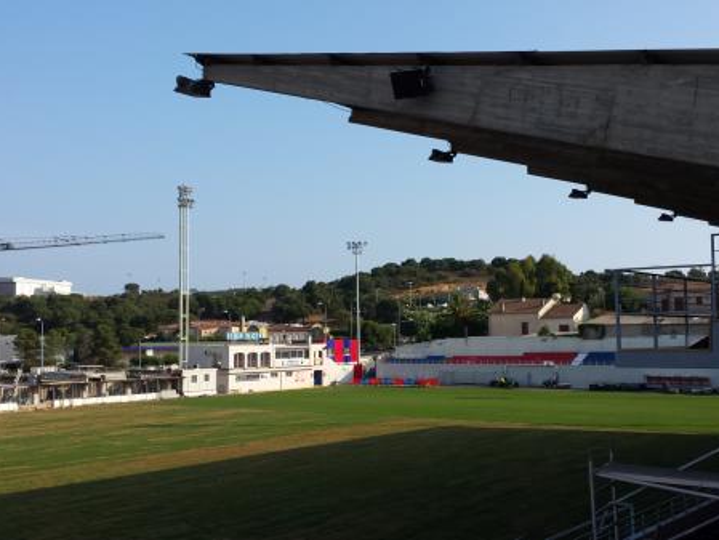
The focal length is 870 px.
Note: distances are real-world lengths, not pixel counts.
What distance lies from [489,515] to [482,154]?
11.9 meters

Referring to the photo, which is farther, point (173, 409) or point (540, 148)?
point (173, 409)

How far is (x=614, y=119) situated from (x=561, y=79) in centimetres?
108

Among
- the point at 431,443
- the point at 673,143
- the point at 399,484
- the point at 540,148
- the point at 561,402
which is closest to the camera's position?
the point at 673,143

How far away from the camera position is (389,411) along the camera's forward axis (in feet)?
222

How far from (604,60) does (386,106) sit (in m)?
3.79

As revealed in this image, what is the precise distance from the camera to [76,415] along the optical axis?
71.7 m

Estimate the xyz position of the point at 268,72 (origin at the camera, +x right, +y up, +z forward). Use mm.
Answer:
(-1681, 3637, 16135)

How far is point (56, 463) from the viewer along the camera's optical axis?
40.8 m

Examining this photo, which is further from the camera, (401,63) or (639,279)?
(639,279)

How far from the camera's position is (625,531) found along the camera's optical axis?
20879 mm

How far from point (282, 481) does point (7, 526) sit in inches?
403

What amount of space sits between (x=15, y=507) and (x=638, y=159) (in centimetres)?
2434

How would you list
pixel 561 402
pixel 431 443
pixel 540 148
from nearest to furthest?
pixel 540 148 → pixel 431 443 → pixel 561 402

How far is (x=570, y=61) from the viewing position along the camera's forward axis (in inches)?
519

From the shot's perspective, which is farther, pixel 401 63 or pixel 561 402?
pixel 561 402

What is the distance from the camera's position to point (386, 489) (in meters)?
30.5

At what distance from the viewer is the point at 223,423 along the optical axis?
60.5 m

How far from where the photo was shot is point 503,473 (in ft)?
110

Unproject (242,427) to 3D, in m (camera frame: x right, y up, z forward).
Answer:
(-7.71, -10.38, 57.86)

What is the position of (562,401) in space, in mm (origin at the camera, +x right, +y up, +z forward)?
(17418, -11249, 73750)

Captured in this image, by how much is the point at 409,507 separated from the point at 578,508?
524cm

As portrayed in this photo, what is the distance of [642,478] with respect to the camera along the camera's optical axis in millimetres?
14115
